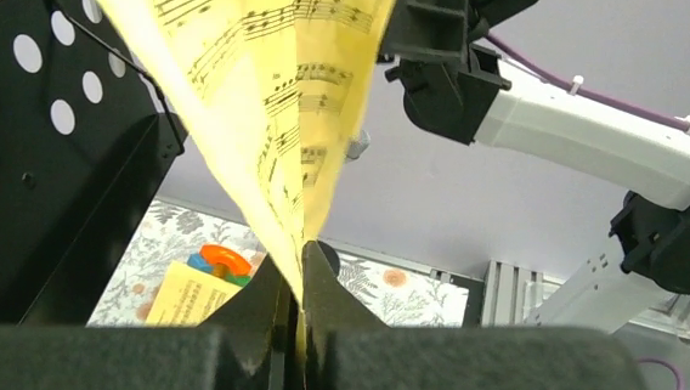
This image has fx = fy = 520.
Input: I'd like the distance from the camera to pixel [10, 44].
Output: 27.3 centimeters
Input: What's the as-the-crow-flies distance from pixel [527, 141] to pixel [605, 43]?
Output: 38.4 centimeters
Input: I want to know how far pixel [614, 94] is from the camera.
Output: 74.2 centimeters
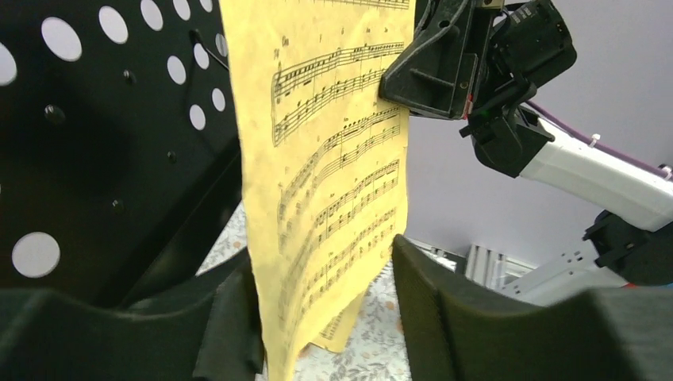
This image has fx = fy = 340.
Input: I'd like the distance from the camera to pixel [247, 328].
Output: 11.0 centimeters
Input: What's the as-the-crow-flies distance from pixel [247, 328] to pixel [258, 179]?
Output: 4.9 centimeters
Input: I want to know how far pixel [258, 179] is from the camera.
Output: 10.2 centimeters
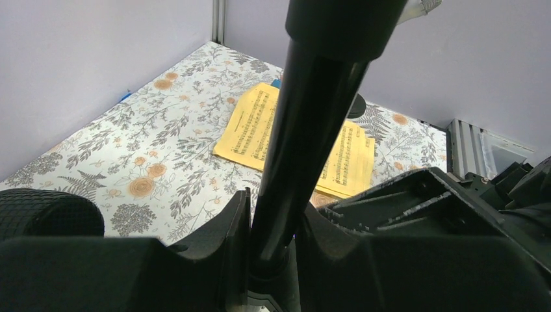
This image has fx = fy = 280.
Input: I'd like the distance from the camera to pixel [80, 164].
Output: 47.3 centimeters
Input: What's the as-the-crow-flies distance from pixel [457, 92] to pixel [137, 116]?
Output: 78.0 centimeters
Input: I want to know how far pixel [294, 299] is from the camera.
Output: 13.0 centimeters
